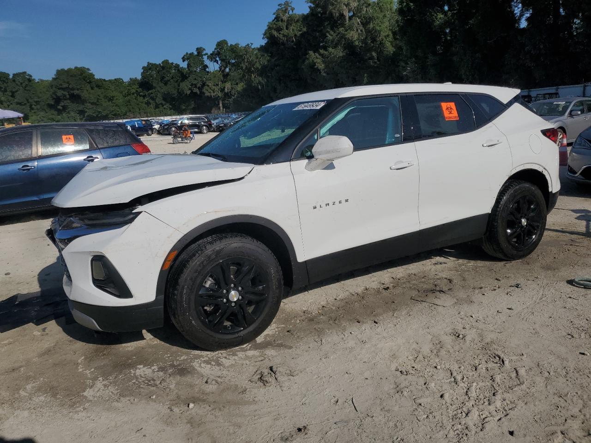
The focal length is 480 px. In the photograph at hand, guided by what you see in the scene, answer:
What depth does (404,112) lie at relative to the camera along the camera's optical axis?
4.09 meters

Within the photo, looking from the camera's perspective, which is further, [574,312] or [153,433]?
[574,312]

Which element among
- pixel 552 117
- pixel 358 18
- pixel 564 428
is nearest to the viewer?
pixel 564 428

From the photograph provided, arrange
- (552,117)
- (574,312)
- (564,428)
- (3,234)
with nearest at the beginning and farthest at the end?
(564,428), (574,312), (3,234), (552,117)

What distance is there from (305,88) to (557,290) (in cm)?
6137

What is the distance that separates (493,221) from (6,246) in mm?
6162

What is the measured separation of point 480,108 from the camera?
178 inches

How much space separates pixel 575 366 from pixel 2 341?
407cm

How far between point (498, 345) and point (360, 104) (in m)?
2.10

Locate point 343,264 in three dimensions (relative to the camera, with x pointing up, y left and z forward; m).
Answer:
(-0.33, -0.37, 3.75)

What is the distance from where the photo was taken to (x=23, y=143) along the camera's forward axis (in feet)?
25.4

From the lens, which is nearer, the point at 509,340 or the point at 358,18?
the point at 509,340

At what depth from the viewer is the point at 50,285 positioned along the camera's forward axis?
4902mm

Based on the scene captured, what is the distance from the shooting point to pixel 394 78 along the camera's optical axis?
45.6 m

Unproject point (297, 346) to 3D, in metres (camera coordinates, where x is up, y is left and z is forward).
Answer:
(-0.89, -0.01, 3.44)

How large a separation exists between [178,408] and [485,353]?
78.1 inches

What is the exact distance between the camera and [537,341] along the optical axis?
130 inches

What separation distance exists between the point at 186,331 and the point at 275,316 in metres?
0.92

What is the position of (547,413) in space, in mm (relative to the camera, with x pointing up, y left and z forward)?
(-1025, -1343, 2564)

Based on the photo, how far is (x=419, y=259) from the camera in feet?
16.9

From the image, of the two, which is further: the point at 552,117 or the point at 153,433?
the point at 552,117

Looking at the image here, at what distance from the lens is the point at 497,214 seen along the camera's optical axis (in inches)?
177

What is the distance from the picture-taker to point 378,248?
3889 millimetres
